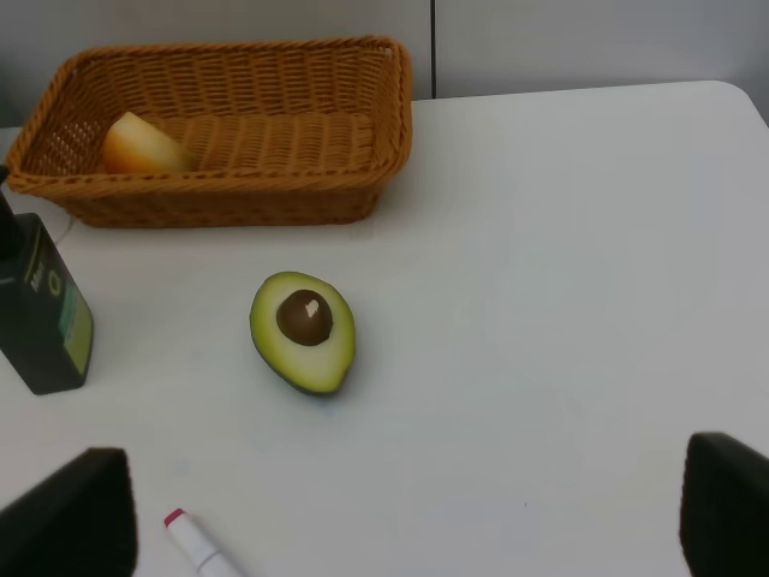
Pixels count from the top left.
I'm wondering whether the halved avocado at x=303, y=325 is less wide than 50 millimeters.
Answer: No
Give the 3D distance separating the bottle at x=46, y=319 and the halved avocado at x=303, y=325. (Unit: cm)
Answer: About 14.8 centimeters
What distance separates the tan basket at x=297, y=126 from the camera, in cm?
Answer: About 66.2 centimeters
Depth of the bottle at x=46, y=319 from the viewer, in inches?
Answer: About 16.7 inches
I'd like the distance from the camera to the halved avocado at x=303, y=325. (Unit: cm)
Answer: About 44.1 centimeters
